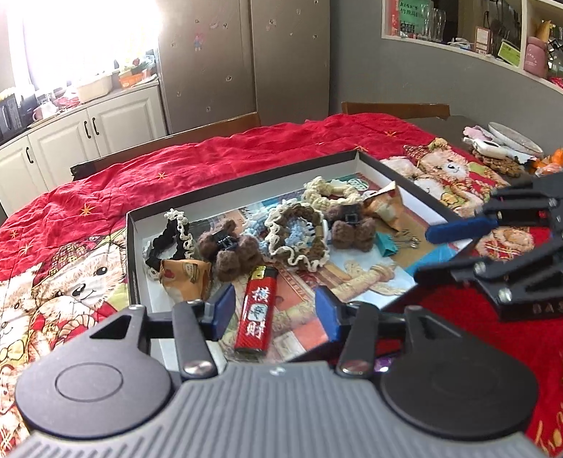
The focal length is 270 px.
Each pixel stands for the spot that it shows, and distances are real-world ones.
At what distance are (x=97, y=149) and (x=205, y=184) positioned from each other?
1424 mm

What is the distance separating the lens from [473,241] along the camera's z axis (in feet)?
0.710

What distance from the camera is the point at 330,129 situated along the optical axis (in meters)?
0.532

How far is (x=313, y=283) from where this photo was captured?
0.234m

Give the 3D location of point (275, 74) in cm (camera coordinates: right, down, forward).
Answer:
(-2.7, -79.4, 122.2)

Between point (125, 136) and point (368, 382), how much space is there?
5.632 ft

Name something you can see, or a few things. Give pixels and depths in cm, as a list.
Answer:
- red lighter (255, 308): 20.0 cm
- teal binder clip (387, 243): 25.9 cm
- shallow black box (241, 181): 31.4 cm

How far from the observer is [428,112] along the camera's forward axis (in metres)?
0.780

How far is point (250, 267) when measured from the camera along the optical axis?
0.775 feet

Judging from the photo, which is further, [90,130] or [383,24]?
[90,130]

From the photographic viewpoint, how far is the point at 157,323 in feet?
0.289

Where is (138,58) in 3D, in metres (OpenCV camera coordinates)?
(-0.891, -1.057, 1.255)

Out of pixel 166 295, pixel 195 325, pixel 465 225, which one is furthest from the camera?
pixel 166 295

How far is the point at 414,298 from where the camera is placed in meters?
0.199

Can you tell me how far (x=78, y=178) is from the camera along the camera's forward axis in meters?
0.460

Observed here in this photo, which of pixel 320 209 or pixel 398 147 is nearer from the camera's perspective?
pixel 320 209

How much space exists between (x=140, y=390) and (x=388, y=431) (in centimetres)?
5.5

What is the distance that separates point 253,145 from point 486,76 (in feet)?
3.059
